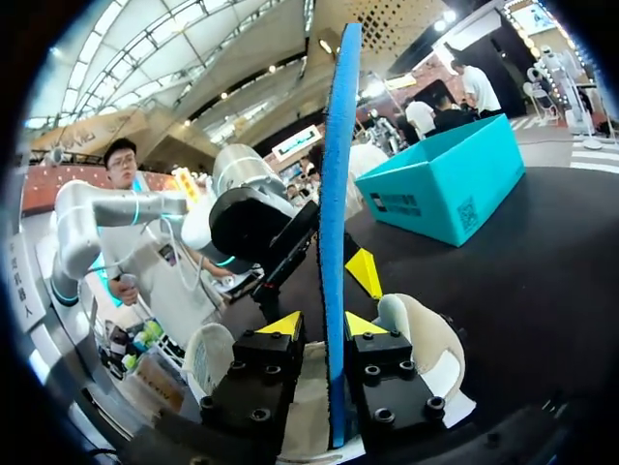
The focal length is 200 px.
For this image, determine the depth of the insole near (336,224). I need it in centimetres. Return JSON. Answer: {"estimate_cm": 6.2}
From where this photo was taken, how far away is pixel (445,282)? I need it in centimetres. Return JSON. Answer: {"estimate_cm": 23.3}
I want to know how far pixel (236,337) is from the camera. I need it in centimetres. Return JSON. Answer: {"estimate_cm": 44.3}
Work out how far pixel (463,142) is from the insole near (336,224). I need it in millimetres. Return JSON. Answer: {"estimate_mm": 307}
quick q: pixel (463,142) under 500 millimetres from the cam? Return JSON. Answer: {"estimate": true}
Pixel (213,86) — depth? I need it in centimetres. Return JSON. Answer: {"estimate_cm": 382.6}
